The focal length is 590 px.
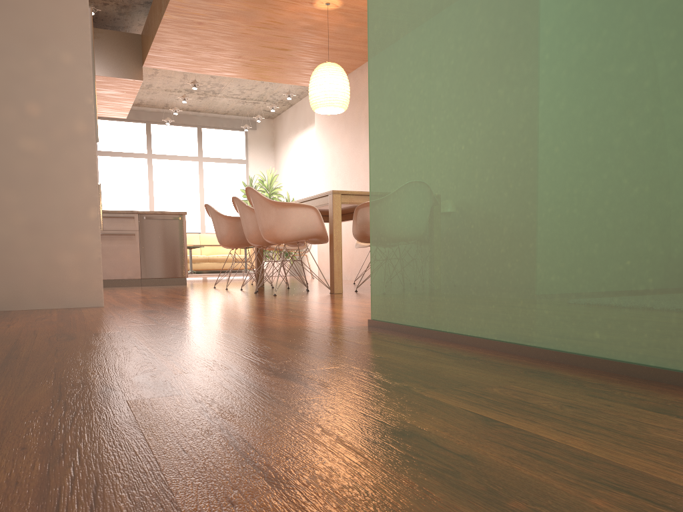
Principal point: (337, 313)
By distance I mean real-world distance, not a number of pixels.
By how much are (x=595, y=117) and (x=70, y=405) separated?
1.22 m

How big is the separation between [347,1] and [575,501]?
6.10m

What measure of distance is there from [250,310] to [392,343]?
4.97 feet

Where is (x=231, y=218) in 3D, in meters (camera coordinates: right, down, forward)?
(-1.04, -0.93, 5.78)

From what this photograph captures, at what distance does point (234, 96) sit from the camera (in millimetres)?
11069

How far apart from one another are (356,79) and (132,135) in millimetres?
5822

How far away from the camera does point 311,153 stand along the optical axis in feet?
36.3

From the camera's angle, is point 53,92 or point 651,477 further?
point 53,92

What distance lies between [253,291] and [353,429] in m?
4.63

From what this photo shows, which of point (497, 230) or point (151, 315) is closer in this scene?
point (497, 230)

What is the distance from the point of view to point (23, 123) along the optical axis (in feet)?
11.1

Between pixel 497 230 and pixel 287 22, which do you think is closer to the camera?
pixel 497 230

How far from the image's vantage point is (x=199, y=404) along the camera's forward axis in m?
1.04

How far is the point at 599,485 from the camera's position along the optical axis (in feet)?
2.11

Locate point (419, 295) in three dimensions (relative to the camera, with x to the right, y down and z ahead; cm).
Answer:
(27, -6, 195)

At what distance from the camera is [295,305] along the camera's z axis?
350 cm

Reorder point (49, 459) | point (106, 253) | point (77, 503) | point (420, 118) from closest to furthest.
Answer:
point (77, 503) < point (49, 459) < point (420, 118) < point (106, 253)

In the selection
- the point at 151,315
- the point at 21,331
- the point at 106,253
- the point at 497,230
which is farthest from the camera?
the point at 106,253

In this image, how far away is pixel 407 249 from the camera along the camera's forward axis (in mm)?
2003

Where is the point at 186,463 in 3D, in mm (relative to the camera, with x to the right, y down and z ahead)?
(-188, 188, 733)

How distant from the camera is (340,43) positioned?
6.84m

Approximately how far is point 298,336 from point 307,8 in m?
5.01

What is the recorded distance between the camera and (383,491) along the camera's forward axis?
2.09 ft
